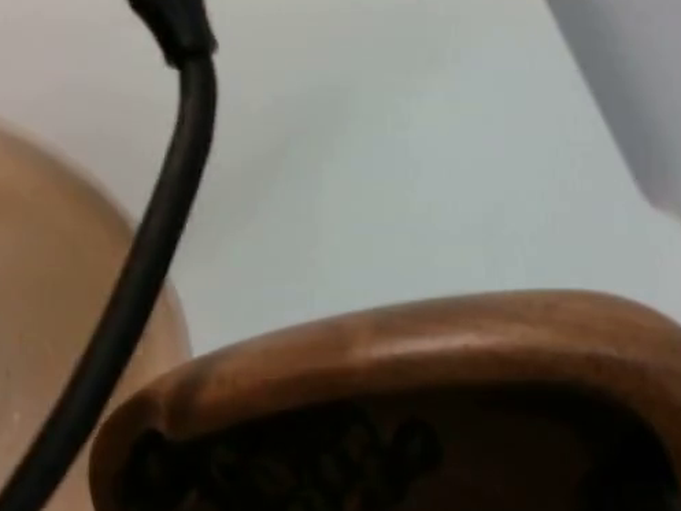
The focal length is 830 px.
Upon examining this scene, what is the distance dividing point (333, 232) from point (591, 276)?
0.692ft

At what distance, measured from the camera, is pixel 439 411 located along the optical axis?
0.124 metres

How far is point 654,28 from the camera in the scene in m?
0.552

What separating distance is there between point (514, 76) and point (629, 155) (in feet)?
0.469

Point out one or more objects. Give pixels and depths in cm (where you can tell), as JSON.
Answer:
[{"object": "beans", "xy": [289, 485], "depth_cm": 13.4}, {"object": "bowl", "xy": [18, 308]}]

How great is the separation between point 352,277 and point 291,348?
1.113 feet

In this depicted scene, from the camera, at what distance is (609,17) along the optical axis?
1.878 ft

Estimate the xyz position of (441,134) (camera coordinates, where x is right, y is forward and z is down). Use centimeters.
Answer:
(6.2, 50.8, -7.3)

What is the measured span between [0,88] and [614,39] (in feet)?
1.316

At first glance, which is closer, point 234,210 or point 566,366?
point 566,366

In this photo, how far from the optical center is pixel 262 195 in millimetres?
437

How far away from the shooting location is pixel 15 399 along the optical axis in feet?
1.153

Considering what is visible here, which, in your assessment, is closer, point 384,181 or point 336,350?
point 336,350

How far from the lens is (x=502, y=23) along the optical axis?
54.4 centimetres

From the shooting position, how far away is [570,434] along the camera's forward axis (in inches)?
4.77

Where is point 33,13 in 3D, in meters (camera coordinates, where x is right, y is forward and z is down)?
(-0.136, 0.384, -0.107)

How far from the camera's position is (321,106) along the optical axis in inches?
18.20
